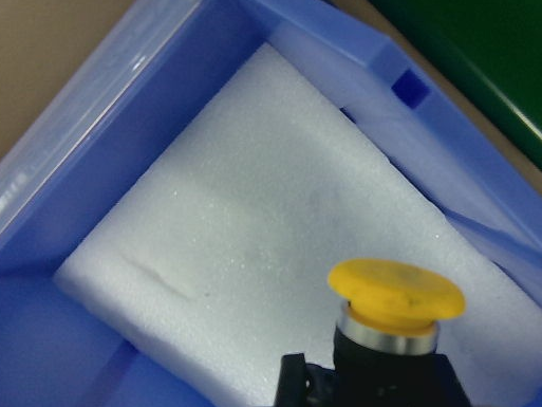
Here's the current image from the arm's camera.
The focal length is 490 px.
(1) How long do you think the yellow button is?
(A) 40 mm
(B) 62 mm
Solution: (A)
